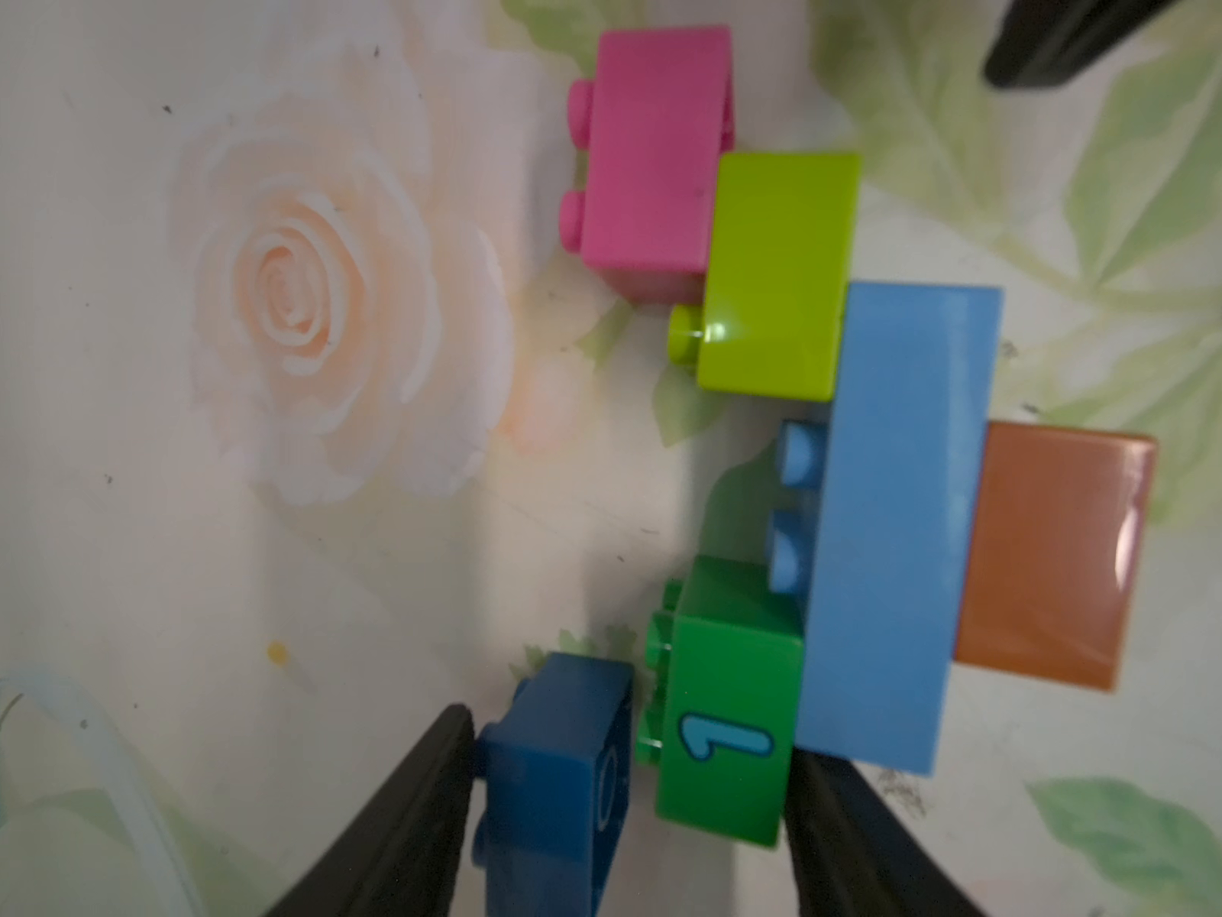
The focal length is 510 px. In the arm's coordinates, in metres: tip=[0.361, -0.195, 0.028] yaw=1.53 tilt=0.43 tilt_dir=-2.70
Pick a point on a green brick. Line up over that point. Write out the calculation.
Green brick: pixel (719, 717)
Spot straight below the gripper: (631, 734)
Error right in the image: about 0.017 m
Error up in the image: about 0.011 m
Image right, in the arm's axes = (cos(yaw), sin(yaw)) = (cos(1.53), sin(1.53)) = (0.041, 0.999)
Image up, in the arm's axes = (-sin(yaw), cos(yaw)) = (-0.999, 0.041)
Move = error right * image right + error up * image up = 0.017 * (0.041, 0.999) + 0.011 * (-0.999, 0.041) = (-0.010, 0.017) m
Target = tip + move = (0.361, -0.195) + (-0.010, 0.017) = (0.351, -0.178) m
Distance to move = sqrt((-0.010)^2 + 0.017^2) = 0.01972 m
Lined up to begin with (within 0.02 m)? 0.01972 < 0.02, so yes
